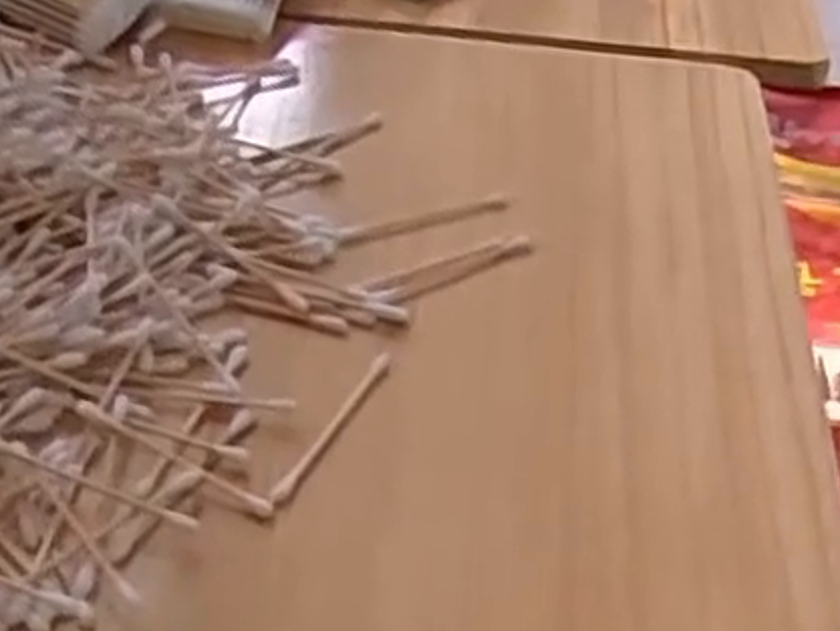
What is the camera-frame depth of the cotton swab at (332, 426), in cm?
46.3
